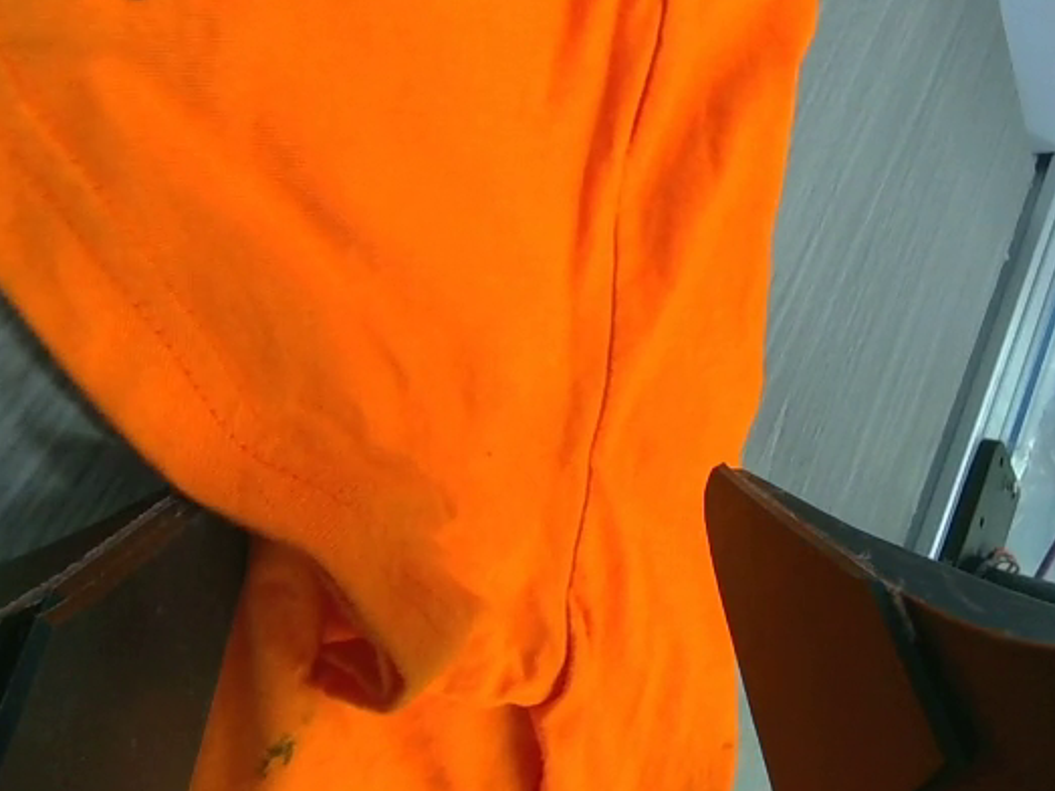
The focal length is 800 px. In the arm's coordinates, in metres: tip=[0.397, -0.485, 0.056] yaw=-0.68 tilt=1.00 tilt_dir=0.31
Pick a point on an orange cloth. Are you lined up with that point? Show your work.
Orange cloth: at (378, 188)
Spot straight below the gripper: (419, 456)
Error right in the picture ≈ -0.010 m
Error up in the picture ≈ 0.052 m
Picture right, in the arm's axes = (cos(yaw), sin(yaw)) = (cos(-0.68), sin(-0.68)) = (0.778, -0.629)
Picture up, in the arm's axes = (-sin(yaw), cos(yaw)) = (0.629, 0.778)
Move = error right × picture right + error up × picture up = -0.010 × (0.778, -0.629) + 0.052 × (0.629, 0.778) = (0.025, 0.047) m
Target = tip + move = (0.397, -0.485) + (0.025, 0.047) = (0.422, -0.438) m
Length of the move = √(0.025² + 0.047²) = 0.053 m
Lined up (within 0.02 m)? 0.053 ≥ 0.02, so no
